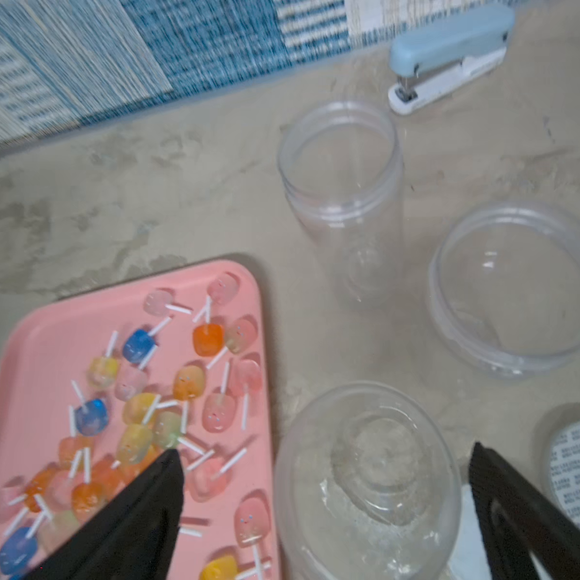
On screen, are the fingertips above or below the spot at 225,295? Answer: below
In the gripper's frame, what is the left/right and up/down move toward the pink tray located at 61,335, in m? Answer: 0.230m left / 0.070m down
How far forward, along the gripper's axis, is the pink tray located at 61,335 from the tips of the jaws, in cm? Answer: roughly 16.6cm
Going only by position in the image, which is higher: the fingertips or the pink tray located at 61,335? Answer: the pink tray located at 61,335
